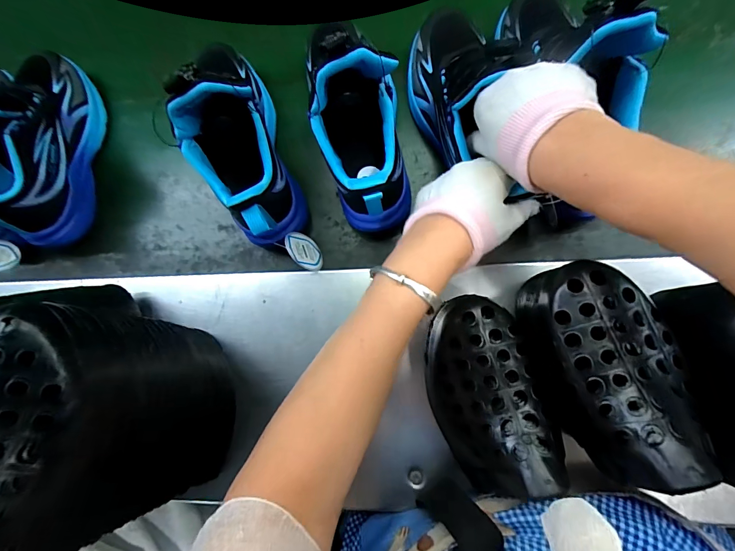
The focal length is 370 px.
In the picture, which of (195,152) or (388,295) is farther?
(195,152)

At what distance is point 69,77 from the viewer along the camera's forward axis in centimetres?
44.8

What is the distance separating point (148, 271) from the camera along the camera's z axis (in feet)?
1.459

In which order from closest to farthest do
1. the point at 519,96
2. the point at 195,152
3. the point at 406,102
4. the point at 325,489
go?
the point at 325,489, the point at 519,96, the point at 195,152, the point at 406,102

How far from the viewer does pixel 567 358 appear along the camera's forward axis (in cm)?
25.3

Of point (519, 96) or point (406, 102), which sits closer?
point (519, 96)

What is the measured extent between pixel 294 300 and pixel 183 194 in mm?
198

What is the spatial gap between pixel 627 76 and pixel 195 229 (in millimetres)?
461

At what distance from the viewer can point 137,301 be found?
1.361 ft

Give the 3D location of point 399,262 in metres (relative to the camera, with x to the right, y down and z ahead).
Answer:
(0.022, -0.009, 0.260)

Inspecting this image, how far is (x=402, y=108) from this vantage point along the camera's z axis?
44.4cm

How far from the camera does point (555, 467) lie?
9.89 inches

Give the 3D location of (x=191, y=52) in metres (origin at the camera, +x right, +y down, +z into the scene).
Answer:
(-0.227, -0.288, 0.481)

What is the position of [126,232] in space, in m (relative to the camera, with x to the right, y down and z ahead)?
(-0.304, -0.054, 0.470)

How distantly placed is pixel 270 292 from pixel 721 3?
1201 millimetres

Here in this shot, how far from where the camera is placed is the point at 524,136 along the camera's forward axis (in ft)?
0.828

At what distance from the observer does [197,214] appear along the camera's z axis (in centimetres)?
44.4

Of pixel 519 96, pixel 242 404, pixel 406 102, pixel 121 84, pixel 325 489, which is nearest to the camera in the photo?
pixel 325 489

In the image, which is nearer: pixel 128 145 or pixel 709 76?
pixel 709 76

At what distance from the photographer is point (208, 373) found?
1.167 ft

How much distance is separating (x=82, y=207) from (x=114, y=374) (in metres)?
0.299

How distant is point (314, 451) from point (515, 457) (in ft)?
0.457

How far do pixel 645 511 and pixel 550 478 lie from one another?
0.123 meters
